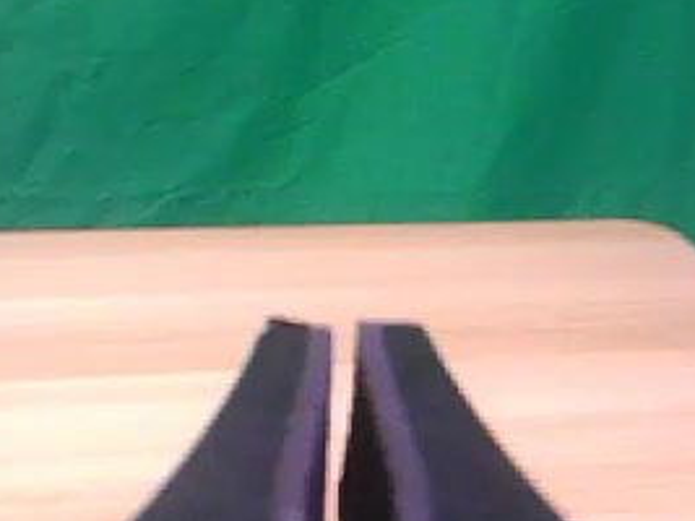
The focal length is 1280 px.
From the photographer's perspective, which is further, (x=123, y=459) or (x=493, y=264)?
(x=493, y=264)

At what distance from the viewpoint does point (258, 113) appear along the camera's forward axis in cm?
111.1

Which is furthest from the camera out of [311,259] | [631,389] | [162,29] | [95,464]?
[162,29]

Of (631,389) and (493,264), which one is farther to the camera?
(493,264)

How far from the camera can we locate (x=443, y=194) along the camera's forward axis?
46.25 inches

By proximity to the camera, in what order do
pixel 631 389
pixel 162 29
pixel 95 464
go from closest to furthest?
pixel 95 464 → pixel 631 389 → pixel 162 29

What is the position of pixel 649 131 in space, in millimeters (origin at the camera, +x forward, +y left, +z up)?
(1163, -275, 118)

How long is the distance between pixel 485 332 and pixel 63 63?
0.505m

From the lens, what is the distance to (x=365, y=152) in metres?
1.149

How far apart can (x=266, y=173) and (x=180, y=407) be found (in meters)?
0.536

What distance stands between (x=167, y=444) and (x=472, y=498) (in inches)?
20.15

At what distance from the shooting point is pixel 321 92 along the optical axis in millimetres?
1122

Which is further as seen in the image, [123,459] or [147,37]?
[147,37]

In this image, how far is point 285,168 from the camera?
1.137 metres

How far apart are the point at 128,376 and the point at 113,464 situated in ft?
0.264

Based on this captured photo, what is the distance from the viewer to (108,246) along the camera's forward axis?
79.5 cm

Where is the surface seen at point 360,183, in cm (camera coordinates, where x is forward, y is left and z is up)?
(115.8, -1.2, 7.0)

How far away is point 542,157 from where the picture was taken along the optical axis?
1.166 metres

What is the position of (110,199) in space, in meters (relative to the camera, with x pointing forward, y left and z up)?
(1.112, 0.206, 0.053)

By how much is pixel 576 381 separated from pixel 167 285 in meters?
0.240

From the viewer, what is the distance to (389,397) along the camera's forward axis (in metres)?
0.103

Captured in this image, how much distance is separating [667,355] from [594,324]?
47 mm

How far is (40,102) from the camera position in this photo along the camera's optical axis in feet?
3.504
